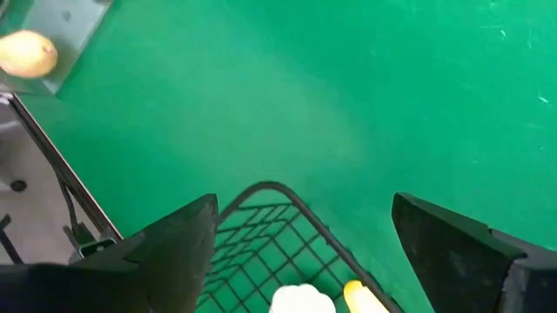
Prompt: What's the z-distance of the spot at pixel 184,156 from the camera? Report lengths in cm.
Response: 34.1 cm

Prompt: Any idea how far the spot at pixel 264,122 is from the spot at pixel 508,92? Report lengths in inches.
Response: 8.9 in

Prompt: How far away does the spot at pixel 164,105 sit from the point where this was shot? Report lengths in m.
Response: 0.352 m

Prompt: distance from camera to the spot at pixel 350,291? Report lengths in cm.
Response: 25.7 cm

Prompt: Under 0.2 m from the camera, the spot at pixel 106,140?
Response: no

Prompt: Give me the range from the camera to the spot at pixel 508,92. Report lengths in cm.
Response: 24.2 cm

